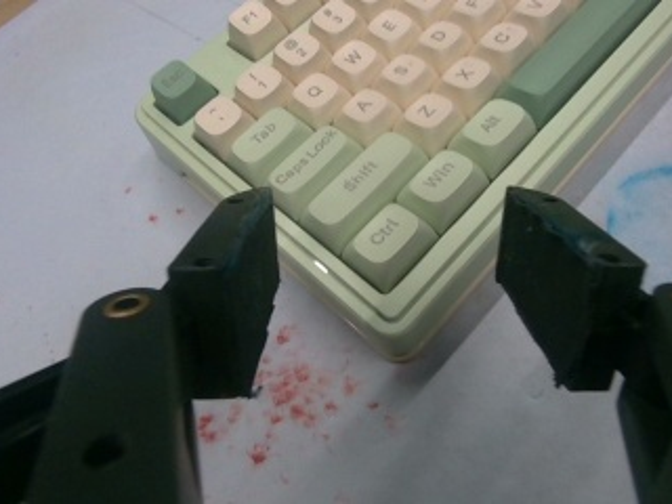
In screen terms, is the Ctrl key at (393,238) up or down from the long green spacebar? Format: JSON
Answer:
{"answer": "down"}
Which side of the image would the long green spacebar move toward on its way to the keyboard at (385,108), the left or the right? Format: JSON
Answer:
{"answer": "left"}
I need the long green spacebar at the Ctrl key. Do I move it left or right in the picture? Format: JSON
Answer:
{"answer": "left"}
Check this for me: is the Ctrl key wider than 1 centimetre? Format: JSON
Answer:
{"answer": true}
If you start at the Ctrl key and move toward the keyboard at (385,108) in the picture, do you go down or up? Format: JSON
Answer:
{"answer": "up"}
